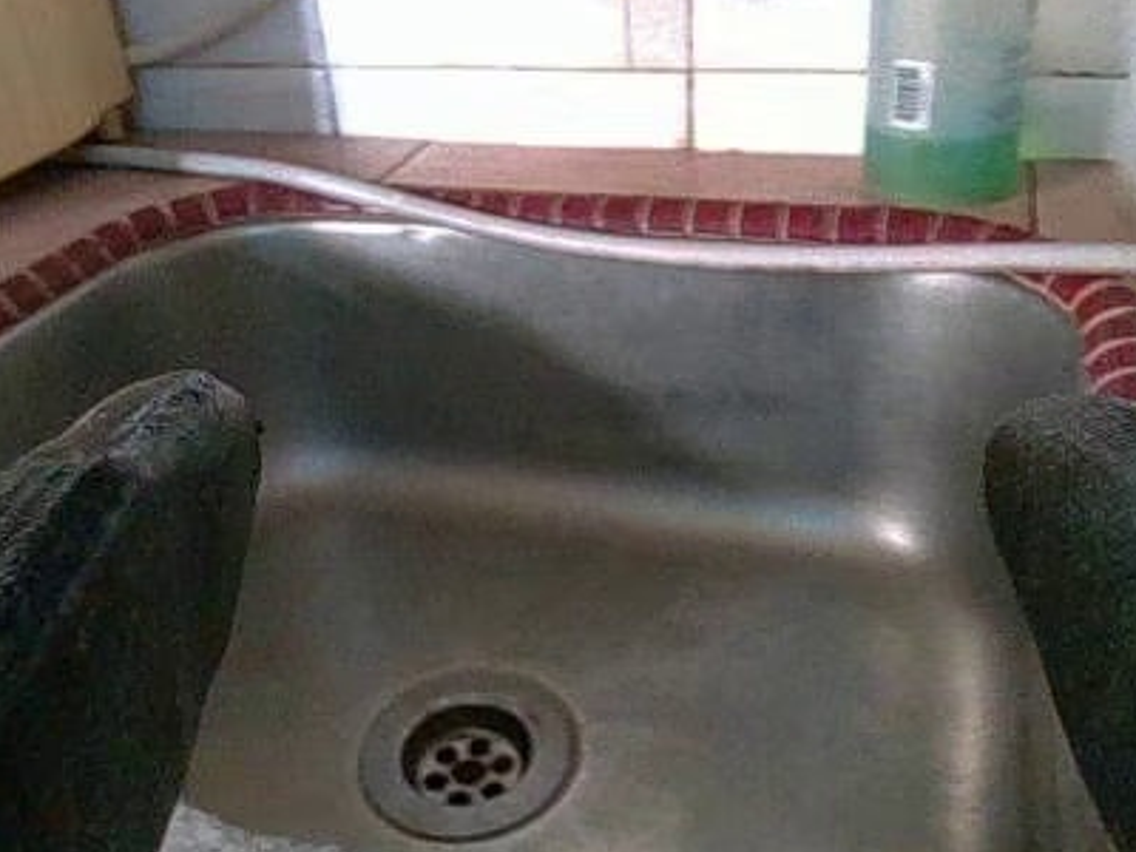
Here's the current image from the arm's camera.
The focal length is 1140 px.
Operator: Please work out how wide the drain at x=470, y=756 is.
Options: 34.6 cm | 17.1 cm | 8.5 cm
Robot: 8.5 cm
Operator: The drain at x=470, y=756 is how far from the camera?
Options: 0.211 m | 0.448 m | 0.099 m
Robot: 0.448 m
